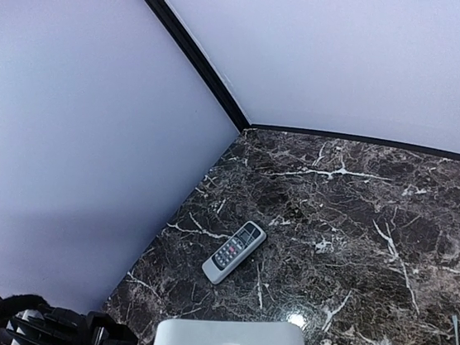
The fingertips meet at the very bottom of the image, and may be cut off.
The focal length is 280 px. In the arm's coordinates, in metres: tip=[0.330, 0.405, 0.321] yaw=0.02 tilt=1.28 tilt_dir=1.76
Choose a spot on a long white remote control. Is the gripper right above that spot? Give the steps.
Long white remote control: at (246, 240)
Spot straight below the gripper: (227, 342)
Gap right in the image ≈ -0.123 m (measured in the arm's xy plane; from this camera angle, the point appears right of the landing spot)
Gap up in the image ≈ 0.284 m
Image right, in the arm's axes = (cos(yaw), sin(yaw)) = (cos(0.02), sin(0.02)) = (1.000, 0.020)
Image up, in the arm's axes = (-sin(yaw), cos(yaw)) = (-0.020, 1.000)
Move = gap right * image right + gap up * image up = -0.123 * (1.000, 0.020) + 0.284 * (-0.020, 1.000) = (-0.129, 0.282) m
Target = tip + move = (0.330, 0.405) + (-0.129, 0.282) = (0.201, 0.687) m
Distance to move = sqrt((-0.129)^2 + 0.282^2) = 0.310 m
Lined up (within 0.02 m)? 0.310 >= 0.02, so no
